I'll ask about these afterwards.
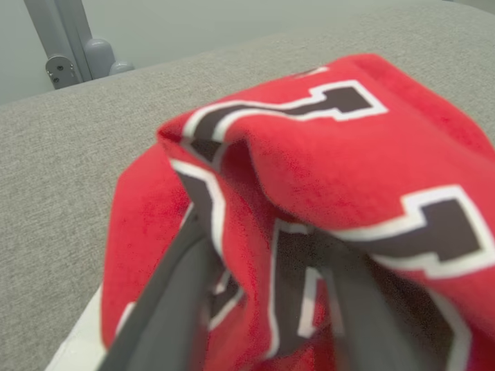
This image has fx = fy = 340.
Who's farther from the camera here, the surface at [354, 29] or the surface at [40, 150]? The surface at [354, 29]
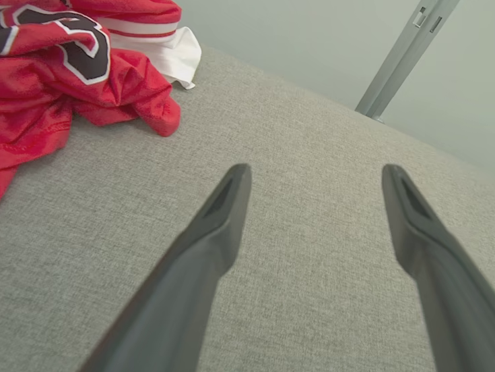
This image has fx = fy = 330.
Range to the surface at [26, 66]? Roughly 19.3 centimeters
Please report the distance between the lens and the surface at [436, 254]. Roughly 7.2 centimeters
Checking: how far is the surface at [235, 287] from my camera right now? Roughly 19.6 centimeters
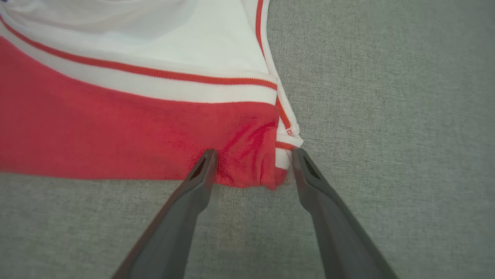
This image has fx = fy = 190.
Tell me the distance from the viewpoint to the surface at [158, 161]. Roughly 10.4 centimeters
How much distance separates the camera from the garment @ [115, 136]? Roughly 10.5 centimeters
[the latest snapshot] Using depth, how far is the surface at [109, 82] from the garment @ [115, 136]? Roughly 3.5 centimeters
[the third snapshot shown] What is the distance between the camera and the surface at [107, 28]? Roughly 12.0 centimeters
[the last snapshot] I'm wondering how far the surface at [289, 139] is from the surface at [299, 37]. Roughly 7.6 centimeters
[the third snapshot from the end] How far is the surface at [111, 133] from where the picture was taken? Roughly 16.3 centimeters
